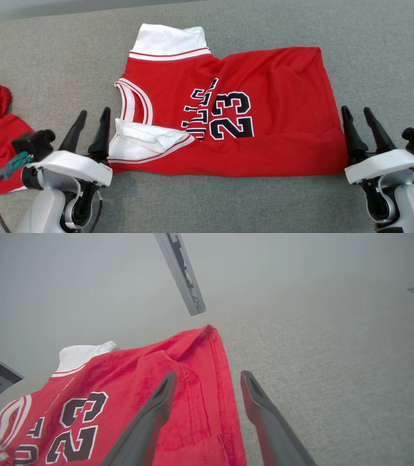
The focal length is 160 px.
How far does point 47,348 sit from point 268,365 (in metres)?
0.99

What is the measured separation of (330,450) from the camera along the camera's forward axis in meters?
0.12

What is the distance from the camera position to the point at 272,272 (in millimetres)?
569

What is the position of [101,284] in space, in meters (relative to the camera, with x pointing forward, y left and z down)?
(0.574, 0.383, -0.280)

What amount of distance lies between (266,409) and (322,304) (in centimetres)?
25.1

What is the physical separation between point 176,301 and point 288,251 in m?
0.42

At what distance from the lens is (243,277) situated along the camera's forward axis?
0.58 metres

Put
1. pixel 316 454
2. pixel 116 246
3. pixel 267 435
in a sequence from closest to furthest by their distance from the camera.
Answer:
1. pixel 267 435
2. pixel 316 454
3. pixel 116 246

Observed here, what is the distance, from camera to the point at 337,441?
118 millimetres

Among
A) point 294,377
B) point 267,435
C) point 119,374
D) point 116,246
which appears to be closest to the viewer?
point 267,435

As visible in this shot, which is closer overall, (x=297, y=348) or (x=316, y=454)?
(x=316, y=454)

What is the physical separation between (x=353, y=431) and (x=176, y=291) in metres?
0.62

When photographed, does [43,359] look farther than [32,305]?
Yes

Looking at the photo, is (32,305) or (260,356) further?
(32,305)

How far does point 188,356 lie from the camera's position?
0.738ft

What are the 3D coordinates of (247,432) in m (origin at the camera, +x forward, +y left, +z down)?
(0.140, -0.036, 0.062)

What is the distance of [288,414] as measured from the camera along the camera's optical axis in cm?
14.0

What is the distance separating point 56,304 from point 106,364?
603mm

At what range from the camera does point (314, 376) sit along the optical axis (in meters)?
0.16

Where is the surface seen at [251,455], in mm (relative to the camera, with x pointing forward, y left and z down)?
(127, -36, 76)

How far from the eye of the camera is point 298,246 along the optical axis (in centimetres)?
51.1

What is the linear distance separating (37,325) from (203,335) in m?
0.83

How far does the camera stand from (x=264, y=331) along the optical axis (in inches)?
9.18
